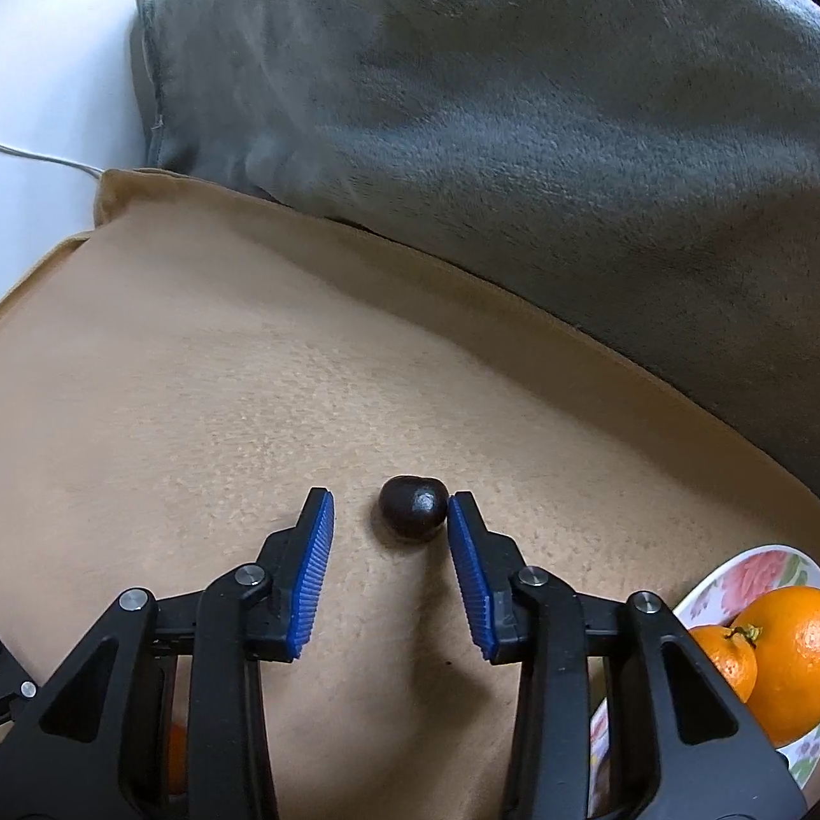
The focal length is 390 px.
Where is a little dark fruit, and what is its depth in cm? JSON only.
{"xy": [413, 508], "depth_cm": 12.0}
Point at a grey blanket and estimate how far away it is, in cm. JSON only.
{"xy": [510, 146], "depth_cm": 10.5}
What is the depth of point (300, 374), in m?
0.163
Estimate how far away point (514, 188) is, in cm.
11.2
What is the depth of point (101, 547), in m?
0.125
